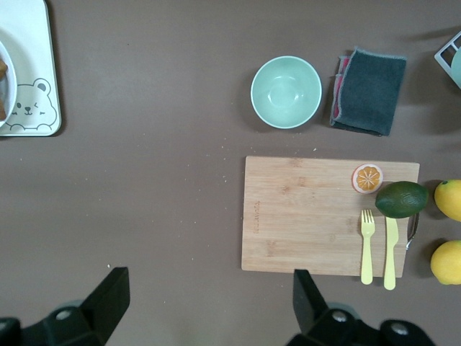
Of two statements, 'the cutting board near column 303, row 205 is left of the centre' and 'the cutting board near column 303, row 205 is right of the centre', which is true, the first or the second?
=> the second
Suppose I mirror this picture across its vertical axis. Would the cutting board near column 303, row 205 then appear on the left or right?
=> left
